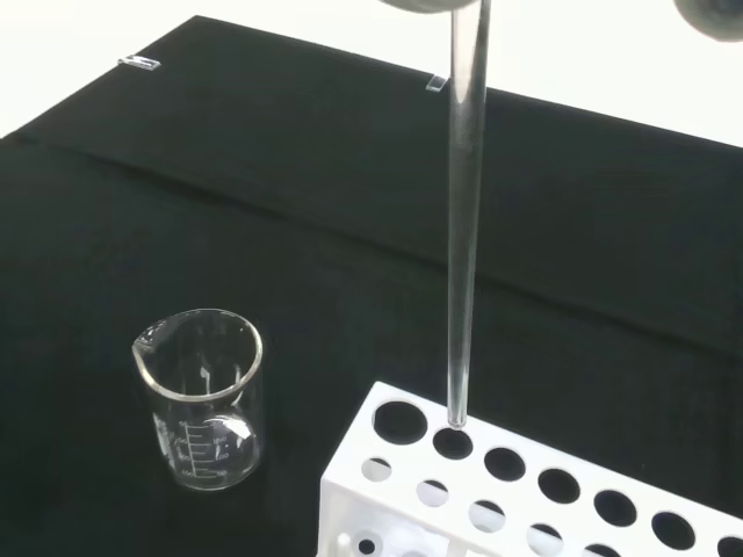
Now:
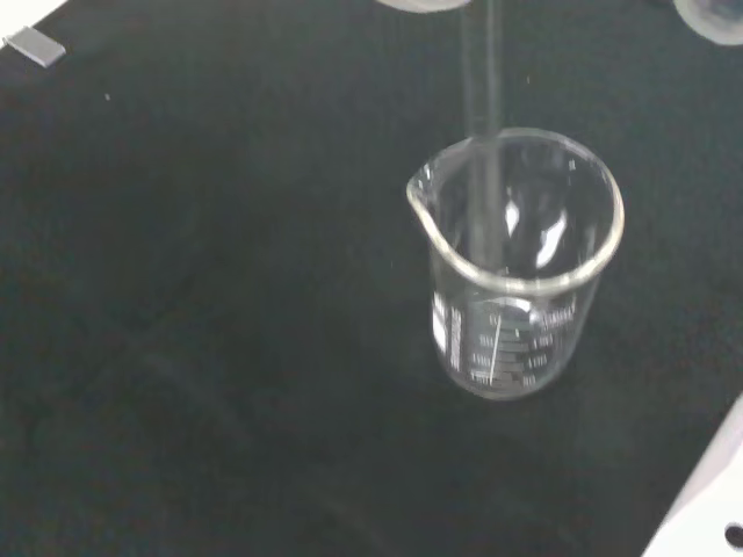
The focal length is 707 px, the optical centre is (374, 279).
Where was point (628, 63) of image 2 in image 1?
[293, 258]
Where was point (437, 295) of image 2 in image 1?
[153, 414]
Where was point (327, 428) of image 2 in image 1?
[81, 538]
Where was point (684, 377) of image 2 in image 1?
hidden
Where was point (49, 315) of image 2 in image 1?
out of view
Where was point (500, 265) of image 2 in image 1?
[204, 398]
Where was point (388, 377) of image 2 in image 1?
[128, 493]
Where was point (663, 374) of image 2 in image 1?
[320, 455]
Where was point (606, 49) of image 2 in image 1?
[278, 250]
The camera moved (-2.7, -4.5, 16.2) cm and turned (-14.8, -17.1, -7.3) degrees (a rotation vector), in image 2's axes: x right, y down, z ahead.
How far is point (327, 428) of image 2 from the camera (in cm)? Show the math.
Match in image 1: (81, 538)
Lens distortion: small
Without the rotation = (81, 538) rotated by (14.8, 17.1, 7.3) degrees = (300, 311)
Shift in y = 311 - 428 = -117 px
Pixels from centre = 311 - 279 = 32 px
Depth = (focal length * move down - pixels from centre * move ahead) / shift = (707 * (-4.5) - 32 * 16.2) / (-117) = (-3181.5 - 518.4) / (-117) = -3699.9 / (-117) = 31.6 cm
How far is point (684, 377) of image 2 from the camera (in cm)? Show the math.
Match in image 1: hidden, so can't triangulate
Depth by eye ≈ 31.3 cm
